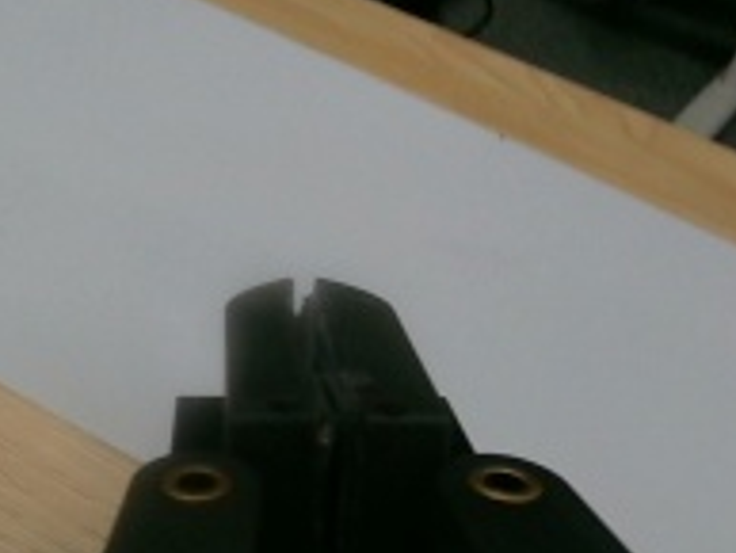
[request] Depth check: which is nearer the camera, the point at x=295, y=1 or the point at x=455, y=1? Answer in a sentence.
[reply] Out of the point at x=295, y=1 and the point at x=455, y=1, closest to the camera is the point at x=295, y=1.
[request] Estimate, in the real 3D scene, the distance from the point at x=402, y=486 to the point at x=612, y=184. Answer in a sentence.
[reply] As the crow flies, the point at x=402, y=486 to the point at x=612, y=184 is 338 mm.
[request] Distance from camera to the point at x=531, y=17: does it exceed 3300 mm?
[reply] no
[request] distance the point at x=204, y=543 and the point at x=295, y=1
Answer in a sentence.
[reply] The point at x=295, y=1 lies at a distance from the point at x=204, y=543 of about 450 mm.
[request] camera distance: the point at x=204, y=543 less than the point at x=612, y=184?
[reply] yes
